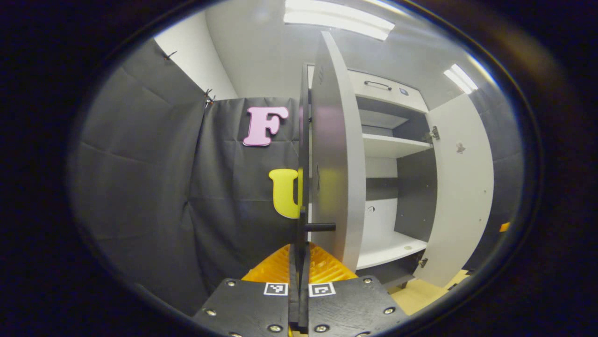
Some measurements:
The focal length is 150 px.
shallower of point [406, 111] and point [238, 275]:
Point [406, 111]
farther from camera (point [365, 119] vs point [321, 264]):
Point [365, 119]
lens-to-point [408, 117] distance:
19 inches
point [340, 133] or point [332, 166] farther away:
Point [332, 166]
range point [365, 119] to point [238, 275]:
52 inches
